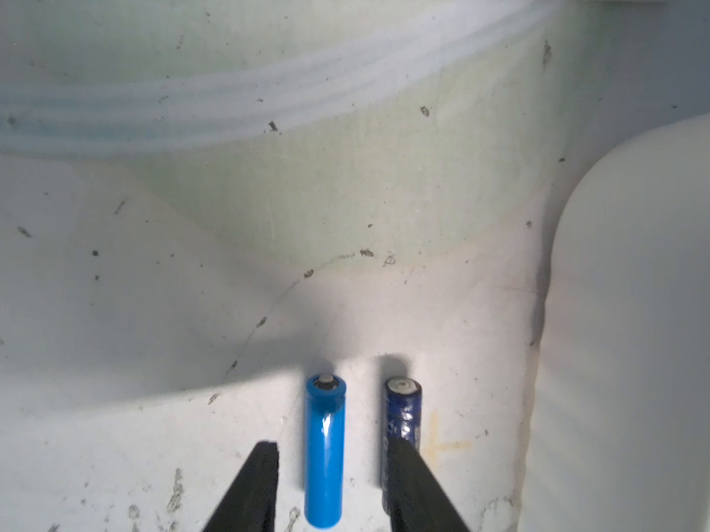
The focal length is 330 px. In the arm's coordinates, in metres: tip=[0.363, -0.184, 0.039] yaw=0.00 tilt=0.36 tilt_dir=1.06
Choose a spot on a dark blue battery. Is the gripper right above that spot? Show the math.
Dark blue battery: at (400, 390)
Going straight down, the gripper lands at: (326, 409)
Offset right in the picture ≈ 0.026 m
Offset up in the picture ≈ 0.003 m
Picture right, in the arm's axes = (cos(yaw), sin(yaw)) = (cos(0.00), sin(0.00)) = (1.000, 0.000)
Picture up, in the arm's axes = (-sin(yaw), cos(yaw)) = (0.000, 1.000)
Move = offset right × picture right + offset up × picture up = 0.026 × (1.000, 0.000) + 0.003 × (0.000, 1.000) = (0.026, 0.003) m
Target = tip + move = (0.363, -0.184) + (0.026, 0.003) = (0.389, -0.181) m
Distance to move = √(0.026² + 0.003²) = 0.026 m
Lined up (within 0.02 m)? 0.026 ≥ 0.02, so no
